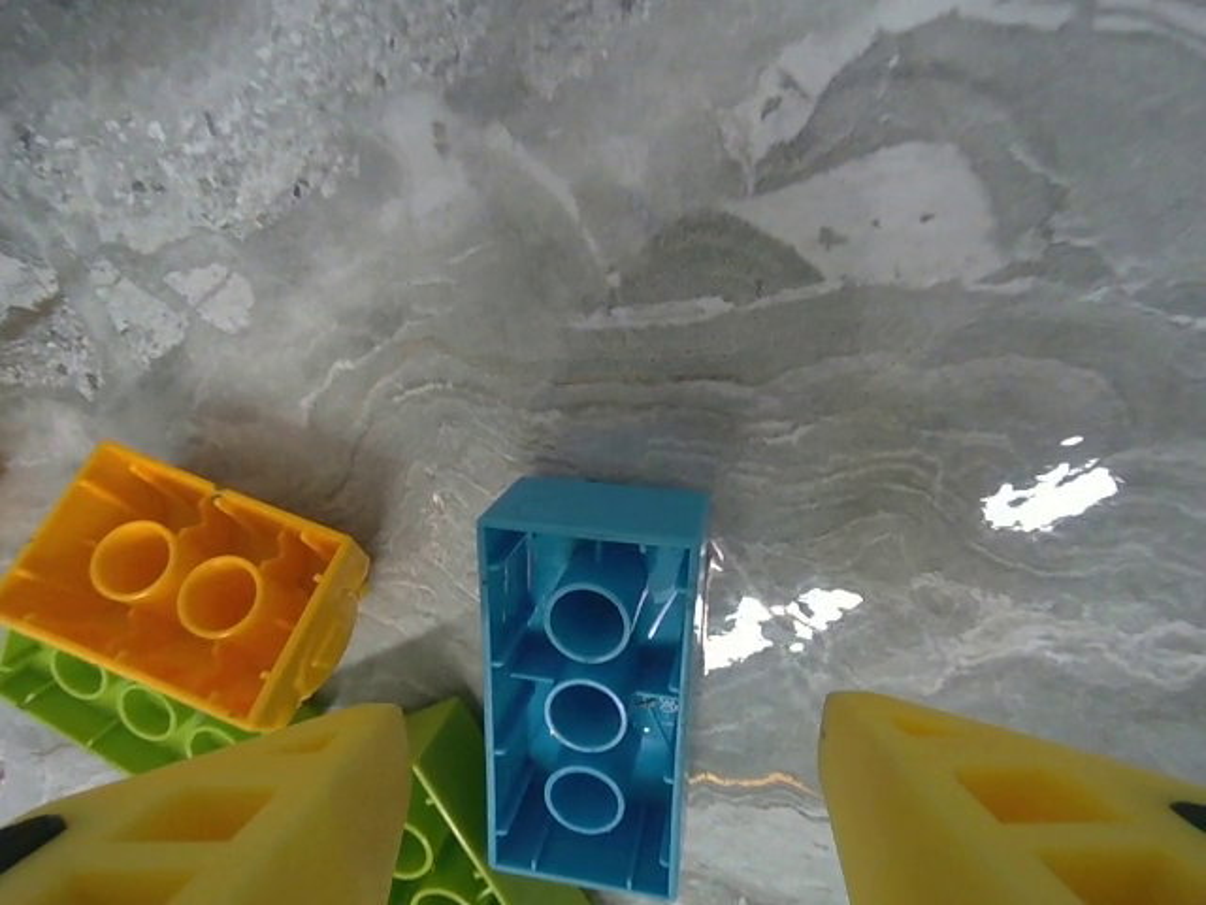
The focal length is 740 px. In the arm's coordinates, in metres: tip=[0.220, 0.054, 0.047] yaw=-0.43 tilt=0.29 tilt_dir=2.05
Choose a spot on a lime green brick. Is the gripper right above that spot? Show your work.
Lime green brick: at (441, 858)
Going straight down, the gripper lands at: (645, 646)
Offset right in the picture ≈ -0.038 m
Offset up in the picture ≈ -0.047 m
Picture right, in the arm's axes = (cos(yaw), sin(yaw)) = (cos(-0.43), sin(-0.43)) = (0.909, -0.417)
Picture up, in the arm's axes = (-sin(yaw), cos(yaw)) = (0.417, 0.909)
Move = offset right * picture right + offset up * picture up = -0.038 * (0.909, -0.417) + (-0.047) * (0.417, 0.909) = (-0.054, -0.027) m
New position = tip + move = (0.220, 0.054) + (-0.054, -0.027) = (0.166, 0.027) m
Distance to move = sqrt((-0.054)^2 + (-0.027)^2) = 0.060 m
Lined up (within 0.02 m)? 0.060 >= 0.02, so no
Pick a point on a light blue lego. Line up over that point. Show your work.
Light blue lego: at (592, 570)
Going straight down, the gripper lands at: (645, 646)
Offset right in the picture ≈ -0.007 m
Offset up in the picture ≈ 0.013 m
Picture right, in the arm's axes = (cos(yaw), sin(yaw)) = (cos(-0.43), sin(-0.43)) = (0.909, -0.417)
Picture up, in the arm's axes = (-sin(yaw), cos(yaw)) = (0.417, 0.909)
Move = offset right * picture right + offset up * picture up = -0.007 * (0.909, -0.417) + 0.013 * (0.417, 0.909) = (-0.001, 0.015) m
New position = tip + move = (0.220, 0.054) + (-0.001, 0.015) = (0.219, 0.069) m
Distance to move = sqrt((-0.001)^2 + 0.015^2) = 0.015 m
Lined up before the move (within 0.02 m)? 0.015 < 0.02, so yes
